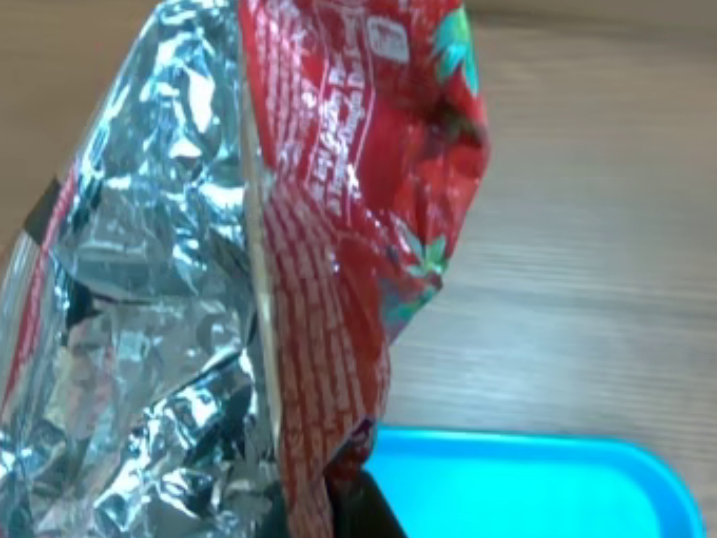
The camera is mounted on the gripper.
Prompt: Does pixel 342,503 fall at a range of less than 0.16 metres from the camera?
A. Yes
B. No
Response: A

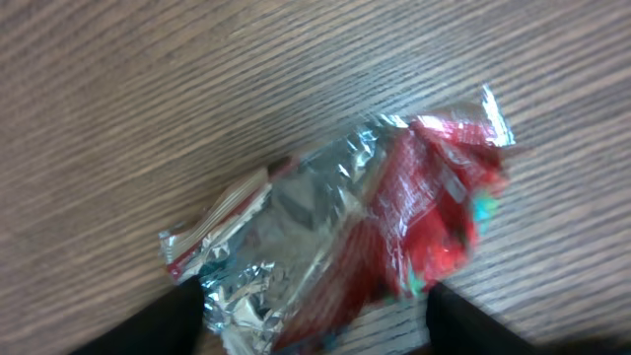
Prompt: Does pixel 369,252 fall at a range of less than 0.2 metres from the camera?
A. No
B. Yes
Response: B

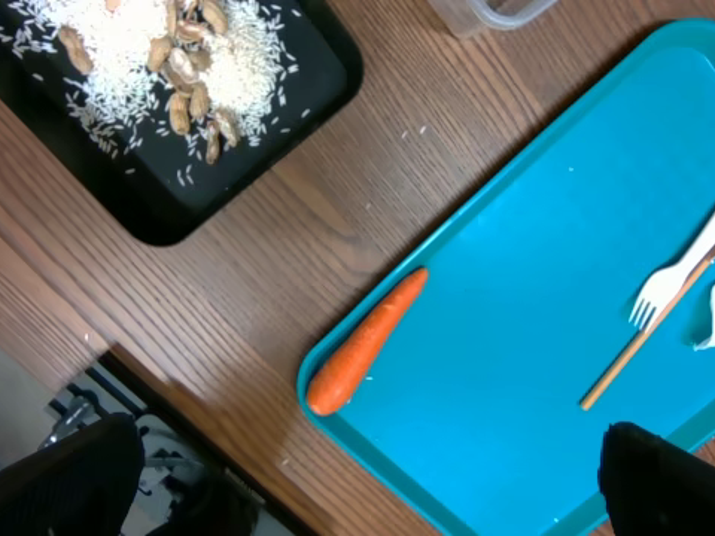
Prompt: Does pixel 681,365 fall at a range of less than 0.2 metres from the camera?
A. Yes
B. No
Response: B

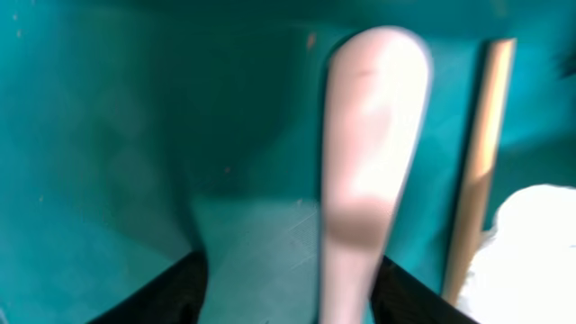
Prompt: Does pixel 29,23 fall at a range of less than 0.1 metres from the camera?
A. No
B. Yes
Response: B

